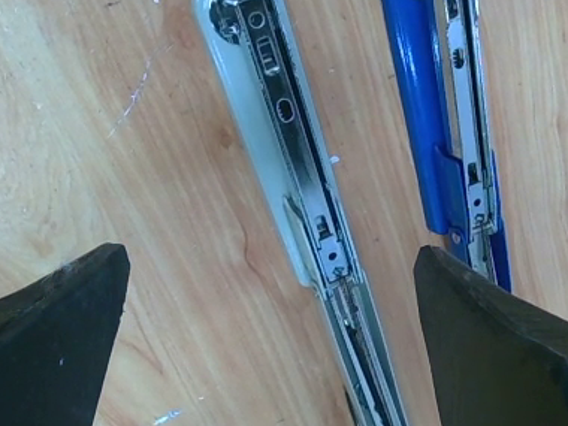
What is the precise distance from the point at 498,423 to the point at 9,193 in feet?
0.69

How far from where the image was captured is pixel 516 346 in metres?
0.09

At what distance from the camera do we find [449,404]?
0.401ft

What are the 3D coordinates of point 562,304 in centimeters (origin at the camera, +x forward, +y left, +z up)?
(35.5, -17.1, -5.6)

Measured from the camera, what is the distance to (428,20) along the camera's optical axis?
254 millimetres

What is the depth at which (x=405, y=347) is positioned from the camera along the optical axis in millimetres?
329

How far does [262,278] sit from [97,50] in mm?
129

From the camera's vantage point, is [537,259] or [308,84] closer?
[308,84]

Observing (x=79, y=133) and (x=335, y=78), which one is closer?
(x=79, y=133)

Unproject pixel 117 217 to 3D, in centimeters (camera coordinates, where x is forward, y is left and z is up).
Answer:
(25.5, 7.2, -0.2)

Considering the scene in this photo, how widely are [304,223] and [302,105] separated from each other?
53mm

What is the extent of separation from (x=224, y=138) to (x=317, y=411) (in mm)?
164

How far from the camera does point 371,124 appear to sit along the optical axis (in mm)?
276

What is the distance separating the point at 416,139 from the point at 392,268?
70 mm

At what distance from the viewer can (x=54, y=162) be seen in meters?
0.24

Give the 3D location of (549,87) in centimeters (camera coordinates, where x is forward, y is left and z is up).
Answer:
(29.9, -14.0, 6.6)

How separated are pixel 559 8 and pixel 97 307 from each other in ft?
0.88

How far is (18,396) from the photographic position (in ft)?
0.31

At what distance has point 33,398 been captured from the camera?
10.0 centimetres

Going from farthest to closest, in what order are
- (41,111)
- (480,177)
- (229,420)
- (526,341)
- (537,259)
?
(537,259) → (229,420) → (480,177) → (41,111) → (526,341)

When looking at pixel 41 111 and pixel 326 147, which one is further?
pixel 326 147

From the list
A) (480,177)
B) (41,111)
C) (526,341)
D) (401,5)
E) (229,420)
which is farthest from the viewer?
(229,420)

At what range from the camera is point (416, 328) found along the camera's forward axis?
32.7 centimetres
